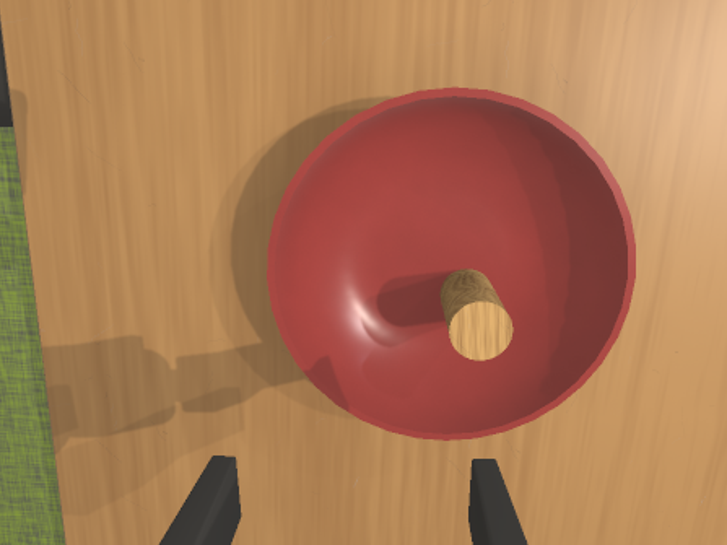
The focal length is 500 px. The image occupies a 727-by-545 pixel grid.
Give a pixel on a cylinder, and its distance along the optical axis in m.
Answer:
(475, 316), 0.181 m

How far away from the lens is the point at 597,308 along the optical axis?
0.649ft

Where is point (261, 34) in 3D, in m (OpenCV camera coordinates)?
(-0.041, -0.096, 0.198)

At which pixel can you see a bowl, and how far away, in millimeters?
(435, 222), 212 millimeters

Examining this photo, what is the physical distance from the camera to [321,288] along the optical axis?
215 millimetres

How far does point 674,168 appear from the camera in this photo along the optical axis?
0.20m

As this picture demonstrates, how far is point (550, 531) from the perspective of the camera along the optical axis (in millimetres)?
260

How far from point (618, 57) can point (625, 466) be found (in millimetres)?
192

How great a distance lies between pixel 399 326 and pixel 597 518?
0.15m

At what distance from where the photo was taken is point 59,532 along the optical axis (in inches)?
46.72

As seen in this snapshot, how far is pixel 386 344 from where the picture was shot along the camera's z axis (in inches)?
8.91

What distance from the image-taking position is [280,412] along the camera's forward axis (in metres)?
0.25

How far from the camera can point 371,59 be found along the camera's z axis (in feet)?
0.65

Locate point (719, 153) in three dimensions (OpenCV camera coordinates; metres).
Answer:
(0.150, -0.050, 0.199)
